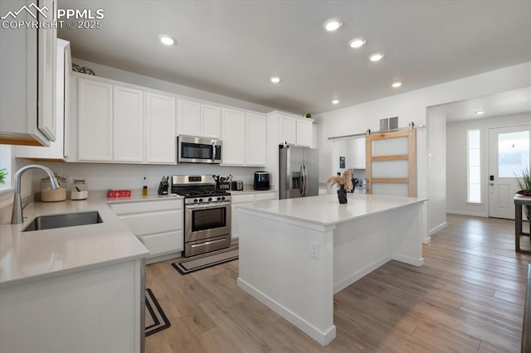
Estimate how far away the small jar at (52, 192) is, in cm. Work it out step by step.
Edge pixels: (39, 189), (66, 189)
True size ≈ 31.2 cm
Size in pixels = 66 − 39 = 27 px
Focal length ≈ 230 px
Depth = focal length × true size ÷ size in pixels = 230 × 31.2 ÷ 27 = 265.8 cm
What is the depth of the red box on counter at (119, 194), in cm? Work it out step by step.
Edge pixels: (106, 193), (131, 193)
True size ≈ 34.4 cm
Size in pixels = 131 − 106 = 25 px
Depth = focal length × true size ÷ size in pixels = 230 × 34.4 ÷ 25 = 316.5 cm
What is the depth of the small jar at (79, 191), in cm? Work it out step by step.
Edge pixels: (79, 179), (79, 200)
True size ≈ 26.9 cm
Size in pixels = 200 − 179 = 21 px
Depth = focal length × true size ÷ size in pixels = 230 × 26.9 ÷ 21 = 294.6 cm
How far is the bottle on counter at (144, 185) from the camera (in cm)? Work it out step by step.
Edge pixels: (145, 176), (144, 196)
True size ≈ 31.1 cm
Size in pixels = √((145 − 144)² + (196 − 176)²) = 20 px
Depth = focal length × true size ÷ size in pixels = 230 × 31.1 ÷ 20 = 357.6 cm
